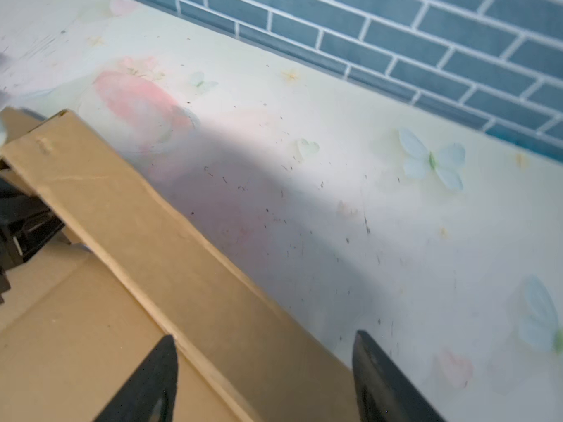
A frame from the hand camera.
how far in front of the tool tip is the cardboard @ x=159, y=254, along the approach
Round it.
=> Approx. 6 centimetres
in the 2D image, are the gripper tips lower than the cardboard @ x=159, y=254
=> Yes
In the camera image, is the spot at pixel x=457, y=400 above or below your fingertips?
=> Below
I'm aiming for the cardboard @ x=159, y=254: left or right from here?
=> Left
